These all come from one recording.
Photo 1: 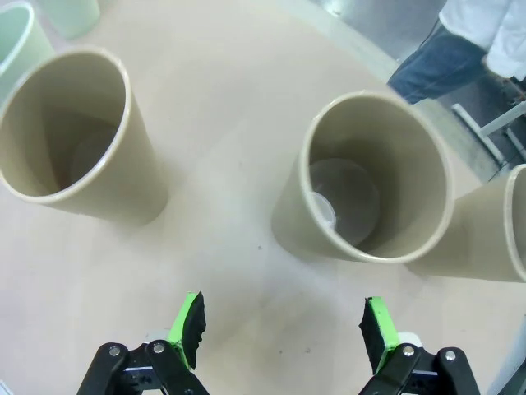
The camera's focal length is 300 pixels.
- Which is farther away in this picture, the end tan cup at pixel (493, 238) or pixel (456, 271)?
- Pixel (456, 271).
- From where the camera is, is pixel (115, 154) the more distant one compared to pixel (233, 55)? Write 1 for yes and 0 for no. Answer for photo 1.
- 0
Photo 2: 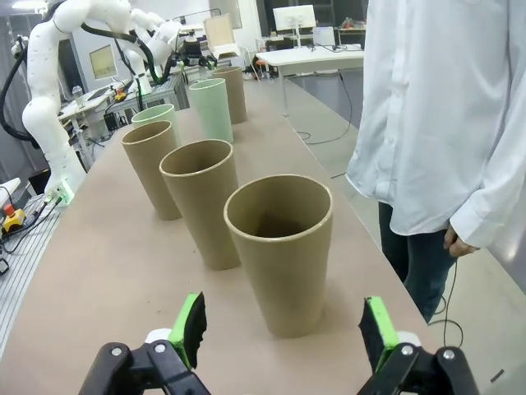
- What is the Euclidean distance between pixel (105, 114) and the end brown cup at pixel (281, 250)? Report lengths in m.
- 2.548 m.
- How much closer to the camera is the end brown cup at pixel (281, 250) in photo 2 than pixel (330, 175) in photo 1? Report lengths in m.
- 0.090 m.
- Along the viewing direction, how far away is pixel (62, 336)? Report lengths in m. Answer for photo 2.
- 0.326 m.
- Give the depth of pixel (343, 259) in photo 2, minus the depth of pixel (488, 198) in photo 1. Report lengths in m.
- 0.218 m.
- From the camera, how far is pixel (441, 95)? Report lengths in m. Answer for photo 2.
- 0.394 m.
